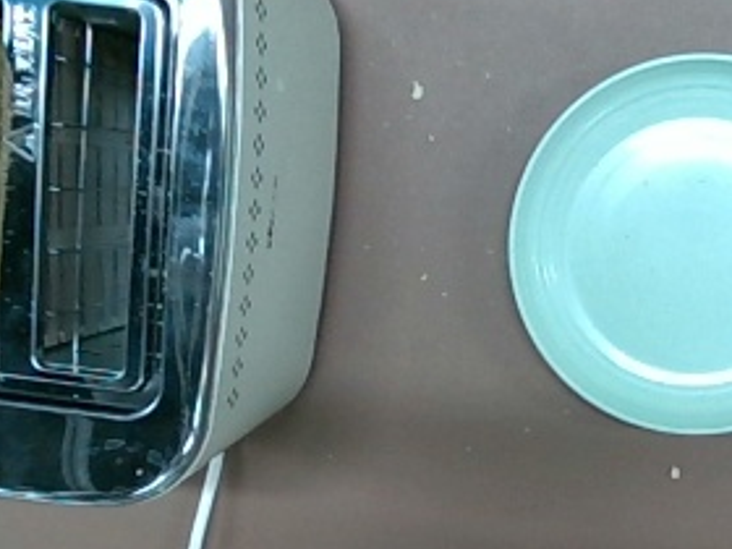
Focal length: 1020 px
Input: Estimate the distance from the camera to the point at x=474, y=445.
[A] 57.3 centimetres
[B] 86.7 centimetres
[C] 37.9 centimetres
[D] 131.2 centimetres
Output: [A] 57.3 centimetres
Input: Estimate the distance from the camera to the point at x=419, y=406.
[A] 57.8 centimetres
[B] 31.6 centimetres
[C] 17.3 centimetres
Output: [A] 57.8 centimetres
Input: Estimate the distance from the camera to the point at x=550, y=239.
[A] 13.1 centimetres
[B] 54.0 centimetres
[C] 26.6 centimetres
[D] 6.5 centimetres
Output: [B] 54.0 centimetres
